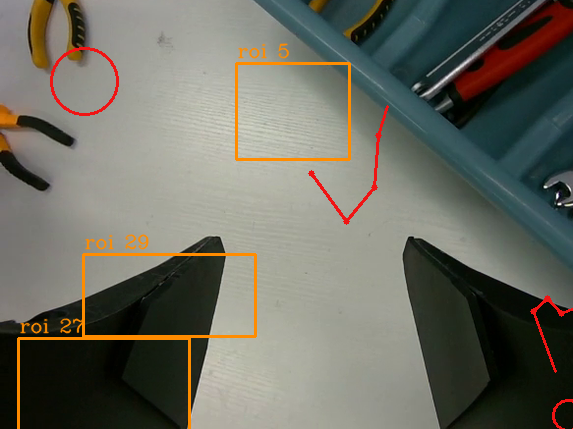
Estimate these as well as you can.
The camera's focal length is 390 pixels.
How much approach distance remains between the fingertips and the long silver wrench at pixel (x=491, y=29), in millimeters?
Roughly 200 millimeters

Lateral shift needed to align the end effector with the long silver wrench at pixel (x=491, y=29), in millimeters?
Right: 134 millimeters

